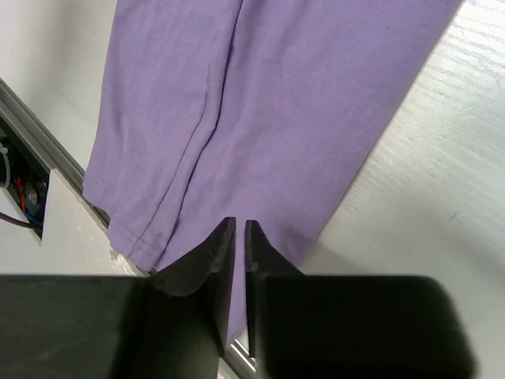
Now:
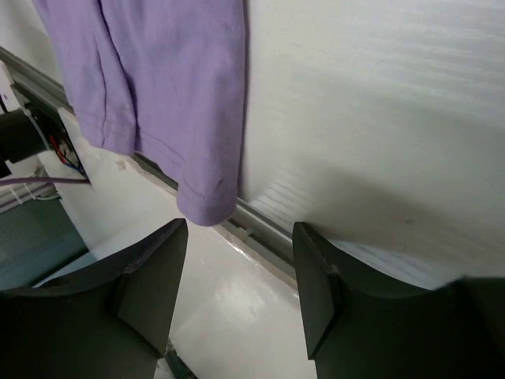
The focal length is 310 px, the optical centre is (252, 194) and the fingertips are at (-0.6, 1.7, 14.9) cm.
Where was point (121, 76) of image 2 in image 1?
[174, 216]
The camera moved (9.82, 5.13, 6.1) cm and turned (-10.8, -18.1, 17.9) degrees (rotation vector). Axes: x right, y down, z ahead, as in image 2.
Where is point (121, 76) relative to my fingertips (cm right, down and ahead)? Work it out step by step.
In image 1: (174, 216)
Lens distortion: small
Without the rotation = (174, 216) rotated by (10.8, 18.1, -17.9) degrees = (273, 165)
Shift in x = 273 − 121 = 152 px
Pixels from centre = 273 − 252 = 21 px
Depth = (focal length × move right − pixels from centre × move ahead) ÷ shift = (310 × 9.82 − 21 × 6.1) ÷ 152 = (3044.2 − 128.1) ÷ 152 = 2916.1 ÷ 152 = 19.2 cm
Right of the camera = (x − centre x) × depth ÷ focal length = (121 − 252) × 19.2 ÷ 310 = -8.1 cm
Down from the camera = (y − centre y) × depth ÷ focal length = (76 − 194) × 19.2 ÷ 310 = -7.3 cm
Offset = (right, down, depth) − fingertips = (-8.1, -7.3, 19.2) − (-0.6, 1.7, 14.9) = (-7.5, -9.0, 4.3) cm
Between the fingers? no
